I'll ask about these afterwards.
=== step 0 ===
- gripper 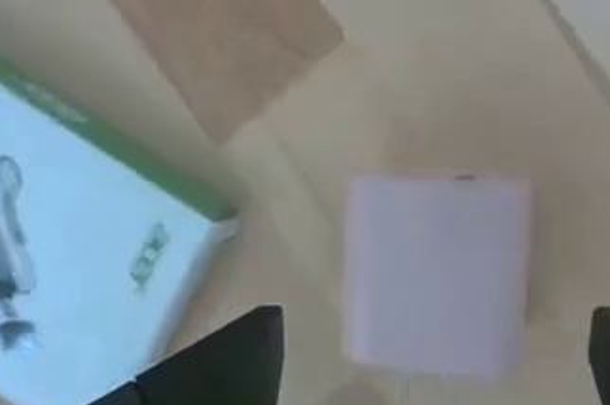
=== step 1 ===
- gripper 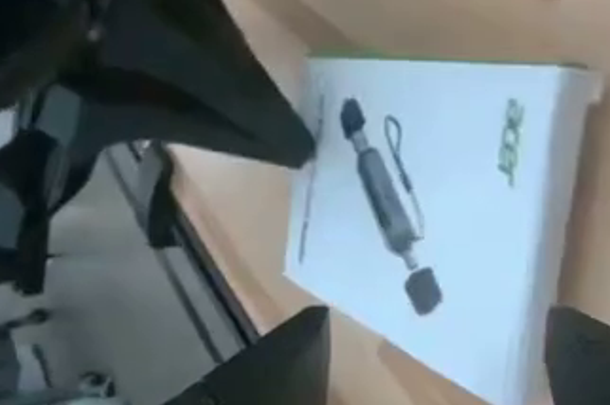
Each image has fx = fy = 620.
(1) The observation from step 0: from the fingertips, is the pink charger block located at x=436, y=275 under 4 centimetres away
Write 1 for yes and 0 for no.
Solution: 1
